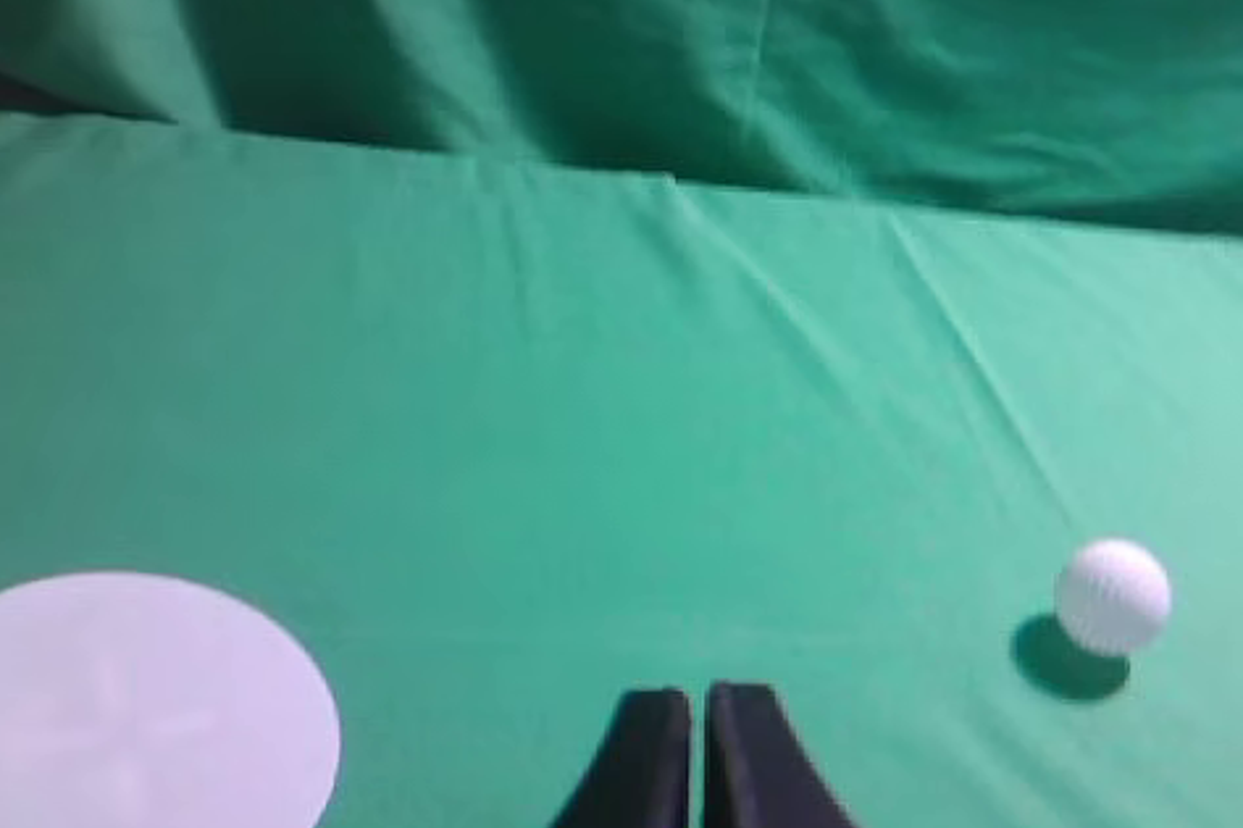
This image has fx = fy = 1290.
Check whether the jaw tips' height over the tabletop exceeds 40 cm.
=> no
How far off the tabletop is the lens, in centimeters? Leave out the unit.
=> 30.6
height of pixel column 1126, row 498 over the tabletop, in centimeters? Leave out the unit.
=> 0.0
